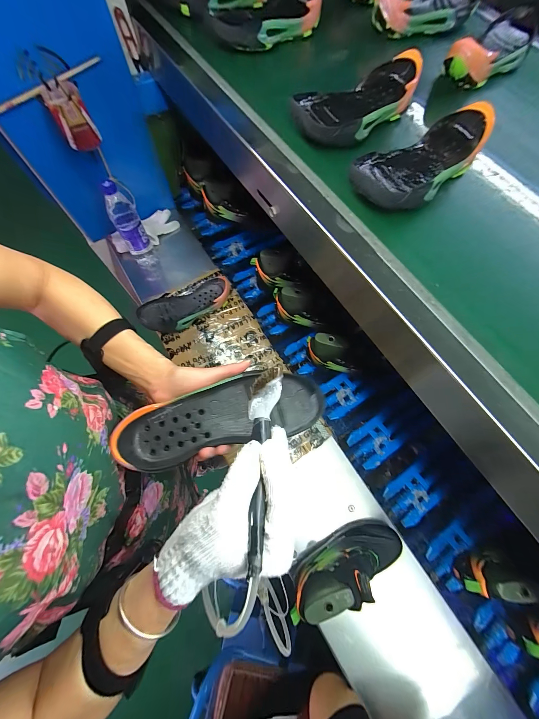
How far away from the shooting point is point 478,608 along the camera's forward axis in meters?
0.56

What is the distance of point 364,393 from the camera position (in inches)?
27.60

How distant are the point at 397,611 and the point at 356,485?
795 millimetres

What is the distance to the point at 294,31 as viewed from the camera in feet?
1.66

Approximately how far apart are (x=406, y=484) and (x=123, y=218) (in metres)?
0.95

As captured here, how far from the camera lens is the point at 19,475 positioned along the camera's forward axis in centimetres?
17.0

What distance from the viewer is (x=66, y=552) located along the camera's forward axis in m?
0.20

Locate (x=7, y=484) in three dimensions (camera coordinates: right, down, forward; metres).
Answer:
(-0.160, 0.076, 0.162)

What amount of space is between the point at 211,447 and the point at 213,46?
0.74 meters

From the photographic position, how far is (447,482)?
0.67m

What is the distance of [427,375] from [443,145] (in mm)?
478

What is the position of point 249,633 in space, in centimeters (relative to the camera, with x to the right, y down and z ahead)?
(-5.6, 78.3, 75.6)

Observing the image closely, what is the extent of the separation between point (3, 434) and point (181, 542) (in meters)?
0.15

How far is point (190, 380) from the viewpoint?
0.34m

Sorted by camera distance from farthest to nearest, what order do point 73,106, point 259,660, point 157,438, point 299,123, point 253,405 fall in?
point 259,660 → point 73,106 → point 299,123 → point 157,438 → point 253,405

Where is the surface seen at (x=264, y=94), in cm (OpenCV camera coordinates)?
(-1.1, -56.2, 56.2)

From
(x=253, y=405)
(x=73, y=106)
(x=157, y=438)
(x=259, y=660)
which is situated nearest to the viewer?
(x=253, y=405)

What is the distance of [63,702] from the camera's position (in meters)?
0.22

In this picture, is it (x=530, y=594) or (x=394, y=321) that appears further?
(x=394, y=321)

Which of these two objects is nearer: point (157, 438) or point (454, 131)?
point (157, 438)

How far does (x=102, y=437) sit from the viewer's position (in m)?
0.26

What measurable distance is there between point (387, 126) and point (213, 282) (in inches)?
19.09

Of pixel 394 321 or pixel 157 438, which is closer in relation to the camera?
pixel 157 438
